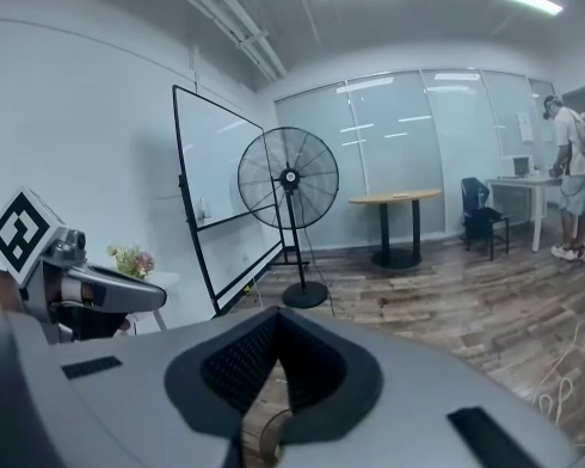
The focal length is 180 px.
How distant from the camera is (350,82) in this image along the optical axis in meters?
2.022

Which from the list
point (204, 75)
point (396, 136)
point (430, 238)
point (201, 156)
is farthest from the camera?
point (430, 238)

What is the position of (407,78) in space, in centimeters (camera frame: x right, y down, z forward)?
(166.9, -216.0, 178.2)

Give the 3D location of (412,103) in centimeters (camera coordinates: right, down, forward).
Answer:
(169.5, -177.6, 188.3)

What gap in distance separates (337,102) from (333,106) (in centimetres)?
9.0

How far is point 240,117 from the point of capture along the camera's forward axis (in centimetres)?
143.1

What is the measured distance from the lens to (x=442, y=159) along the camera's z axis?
198.2cm

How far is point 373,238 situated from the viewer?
8.391 feet

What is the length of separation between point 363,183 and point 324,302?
5.681ft

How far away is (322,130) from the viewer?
232.6 cm

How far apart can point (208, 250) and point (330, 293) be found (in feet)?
3.709

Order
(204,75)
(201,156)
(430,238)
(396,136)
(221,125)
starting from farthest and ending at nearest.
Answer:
(430,238) > (396,136) > (204,75) > (221,125) > (201,156)

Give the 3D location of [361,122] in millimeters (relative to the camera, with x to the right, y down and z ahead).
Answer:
(972, -1535, 2160)

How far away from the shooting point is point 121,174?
743mm

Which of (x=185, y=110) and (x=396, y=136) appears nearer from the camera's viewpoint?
(x=185, y=110)

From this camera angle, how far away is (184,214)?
1185 mm

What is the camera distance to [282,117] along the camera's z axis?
2.414 metres

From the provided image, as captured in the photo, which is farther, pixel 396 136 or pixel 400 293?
pixel 396 136

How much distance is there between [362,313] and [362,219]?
158.1cm

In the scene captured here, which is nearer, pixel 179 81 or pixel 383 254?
pixel 179 81

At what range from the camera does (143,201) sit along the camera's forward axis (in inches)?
35.06

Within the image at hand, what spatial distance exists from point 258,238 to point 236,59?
8.640ft

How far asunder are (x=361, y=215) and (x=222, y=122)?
2.118m
